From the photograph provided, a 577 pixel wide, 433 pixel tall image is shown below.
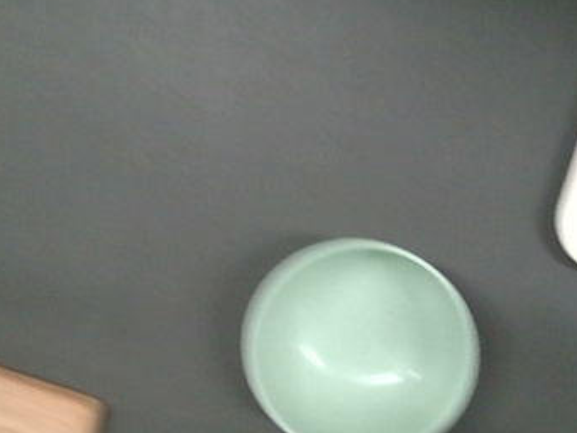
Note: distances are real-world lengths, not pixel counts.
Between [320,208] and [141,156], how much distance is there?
0.13 metres

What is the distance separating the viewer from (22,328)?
0.47m

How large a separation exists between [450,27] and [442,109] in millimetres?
50

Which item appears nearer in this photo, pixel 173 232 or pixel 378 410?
pixel 378 410

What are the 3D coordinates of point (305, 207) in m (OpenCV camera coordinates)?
(0.012, -0.006, 0.437)

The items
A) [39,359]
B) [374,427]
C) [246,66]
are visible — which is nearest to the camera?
[374,427]

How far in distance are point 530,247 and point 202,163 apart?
0.22 m

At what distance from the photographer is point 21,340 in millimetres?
474

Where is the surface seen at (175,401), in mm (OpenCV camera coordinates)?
(-80, 132, 462)

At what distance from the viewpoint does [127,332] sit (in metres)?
0.46

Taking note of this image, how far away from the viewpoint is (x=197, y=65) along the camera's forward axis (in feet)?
1.44

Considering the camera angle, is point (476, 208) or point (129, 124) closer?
point (476, 208)

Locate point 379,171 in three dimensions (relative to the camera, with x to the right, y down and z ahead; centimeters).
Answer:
(6.0, -2.9, 42.7)

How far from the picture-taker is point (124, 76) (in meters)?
0.45

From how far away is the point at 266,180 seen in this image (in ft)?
1.44

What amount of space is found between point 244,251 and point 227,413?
117 millimetres

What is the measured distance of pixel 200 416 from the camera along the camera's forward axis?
460 millimetres

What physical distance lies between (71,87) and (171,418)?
239 millimetres

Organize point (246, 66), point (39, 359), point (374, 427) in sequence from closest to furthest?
point (374, 427) → point (246, 66) → point (39, 359)

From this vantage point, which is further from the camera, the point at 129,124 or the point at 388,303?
the point at 129,124

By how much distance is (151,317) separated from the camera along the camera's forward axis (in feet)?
1.50

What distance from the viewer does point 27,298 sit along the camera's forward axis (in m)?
0.47

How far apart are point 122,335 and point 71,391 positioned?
0.187 ft
